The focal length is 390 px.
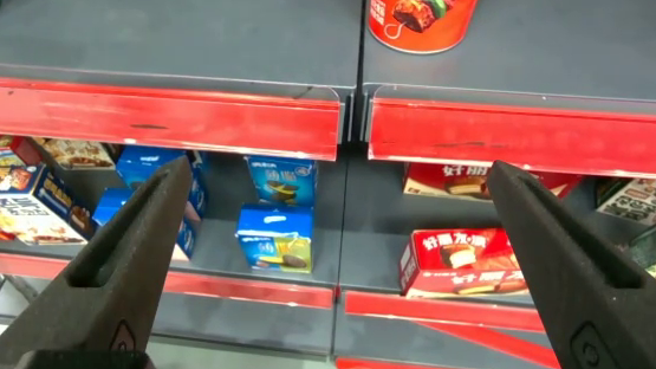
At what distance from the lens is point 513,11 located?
0.29 meters

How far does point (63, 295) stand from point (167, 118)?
0.20m

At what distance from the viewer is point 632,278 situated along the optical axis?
0.08 metres

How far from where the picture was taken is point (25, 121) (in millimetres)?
263

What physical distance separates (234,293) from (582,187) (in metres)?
0.63

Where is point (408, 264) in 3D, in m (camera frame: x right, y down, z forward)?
(0.117, 0.117, 0.572)

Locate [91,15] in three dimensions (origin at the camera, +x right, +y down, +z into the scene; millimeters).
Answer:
(-178, -127, 281)

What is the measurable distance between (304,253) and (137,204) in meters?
0.47

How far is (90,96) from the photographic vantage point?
0.808 ft

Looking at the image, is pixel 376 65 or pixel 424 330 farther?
pixel 424 330

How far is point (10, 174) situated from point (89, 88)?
401 millimetres

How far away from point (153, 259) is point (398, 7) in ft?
0.71

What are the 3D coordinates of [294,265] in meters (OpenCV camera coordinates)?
(-0.052, 0.125, 0.596)

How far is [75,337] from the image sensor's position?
66mm

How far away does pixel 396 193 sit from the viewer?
703mm

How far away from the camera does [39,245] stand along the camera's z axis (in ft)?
2.06

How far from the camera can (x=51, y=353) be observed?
0.06m

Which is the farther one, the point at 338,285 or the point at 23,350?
the point at 338,285

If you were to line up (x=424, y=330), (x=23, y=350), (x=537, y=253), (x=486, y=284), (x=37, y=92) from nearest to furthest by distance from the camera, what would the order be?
(x=23, y=350)
(x=537, y=253)
(x=37, y=92)
(x=486, y=284)
(x=424, y=330)

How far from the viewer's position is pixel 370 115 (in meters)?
0.26

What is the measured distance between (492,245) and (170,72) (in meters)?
0.46

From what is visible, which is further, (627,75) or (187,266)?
(187,266)

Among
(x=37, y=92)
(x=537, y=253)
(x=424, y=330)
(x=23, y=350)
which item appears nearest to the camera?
(x=23, y=350)
